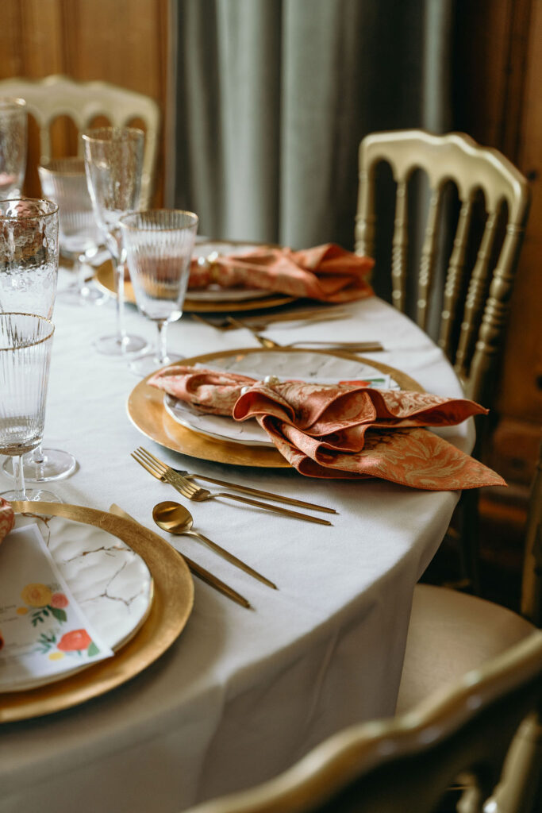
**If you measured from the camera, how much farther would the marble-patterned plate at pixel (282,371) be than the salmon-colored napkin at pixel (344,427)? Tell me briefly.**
Estimated 0.23 metres.

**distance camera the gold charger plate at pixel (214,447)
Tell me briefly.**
I'd say 1.29 metres.

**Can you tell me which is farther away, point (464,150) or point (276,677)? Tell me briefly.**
Point (464,150) is farther.

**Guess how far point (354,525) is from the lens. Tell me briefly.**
1.19 metres or so.

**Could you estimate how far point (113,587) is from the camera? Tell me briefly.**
Point (113,587) sits about 1.07 metres away.

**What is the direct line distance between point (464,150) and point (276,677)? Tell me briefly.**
Roughly 1.13 metres in a straight line.

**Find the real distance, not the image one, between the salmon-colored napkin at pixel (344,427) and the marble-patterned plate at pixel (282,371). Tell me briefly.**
Around 0.24 metres.

